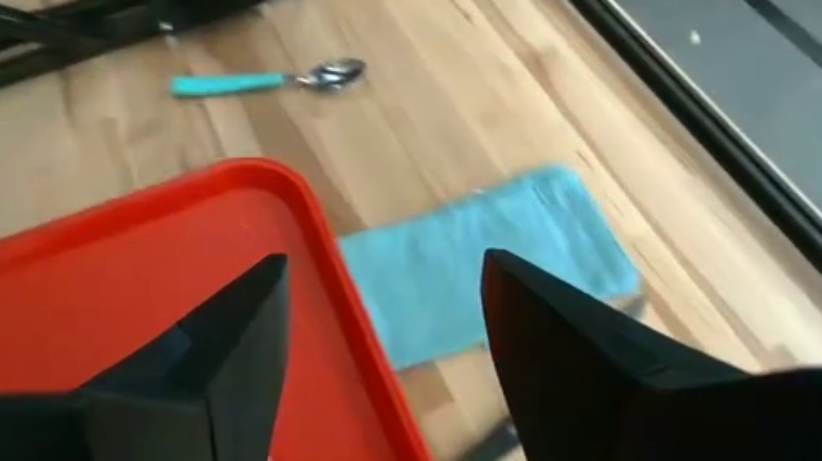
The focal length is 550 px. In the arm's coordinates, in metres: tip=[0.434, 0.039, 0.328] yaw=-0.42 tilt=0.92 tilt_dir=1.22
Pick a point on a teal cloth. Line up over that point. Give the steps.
Teal cloth: at (414, 260)
Where the gripper would land: (391, 449)
Offset right in the picture ~ 0.027 m
Offset up in the picture ~ 0.141 m
Picture right, in the arm's axes = (cos(yaw), sin(yaw)) = (cos(-0.42), sin(-0.42)) = (0.913, -0.408)
Picture up, in the arm's axes = (-sin(yaw), cos(yaw)) = (0.408, 0.913)
Move = offset right * picture right + offset up * picture up = 0.027 * (0.913, -0.408) + 0.141 * (0.408, 0.913) = (0.082, 0.118) m
Goal = tip + move = (0.434, 0.039) + (0.082, 0.118) = (0.516, 0.157) m
Length of the move = sqrt(0.082**2 + 0.118**2) = 0.144 m
Already lined up (within 0.02 m)? 0.144 >= 0.02, so no
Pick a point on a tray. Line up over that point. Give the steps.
Tray: at (29, 312)
Where the gripper would land: (391, 449)
Offset right in the picture ~ -0.285 m
Offset up in the picture ~ 0.099 m
Picture right, in the arm's axes = (cos(yaw), sin(yaw)) = (cos(-0.42), sin(-0.42)) = (0.913, -0.408)
Picture up, in the arm's axes = (-sin(yaw), cos(yaw)) = (0.408, 0.913)
Move = offset right * picture right + offset up * picture up = -0.285 * (0.913, -0.408) + 0.099 * (0.408, 0.913) = (-0.220, 0.207) m
Goal = tip + move = (0.434, 0.039) + (-0.220, 0.207) = (0.214, 0.246) m
Length of the move = sqrt((-0.220)**2 + 0.207**2) = 0.302 m
Already lined up (within 0.02 m)? 0.302 >= 0.02, so no
